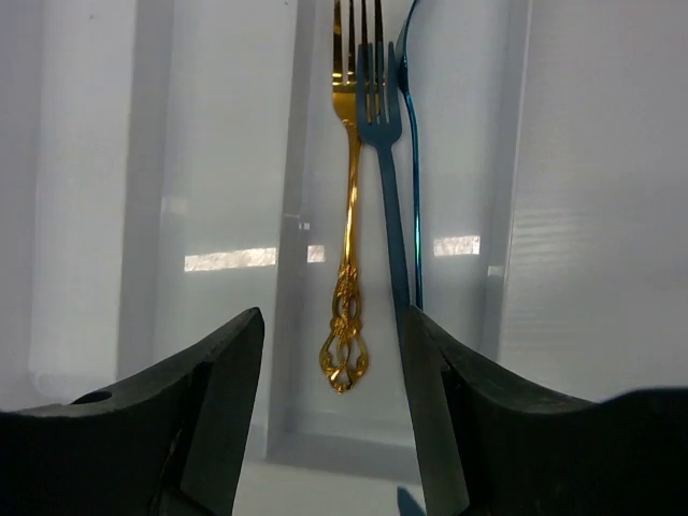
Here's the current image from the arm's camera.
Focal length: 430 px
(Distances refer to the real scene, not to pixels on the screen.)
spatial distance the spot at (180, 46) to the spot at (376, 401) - 22.3 cm.
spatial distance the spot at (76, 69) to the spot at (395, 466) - 29.1 cm.
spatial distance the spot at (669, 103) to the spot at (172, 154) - 25.8 cm.
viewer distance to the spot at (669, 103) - 20.5 cm.
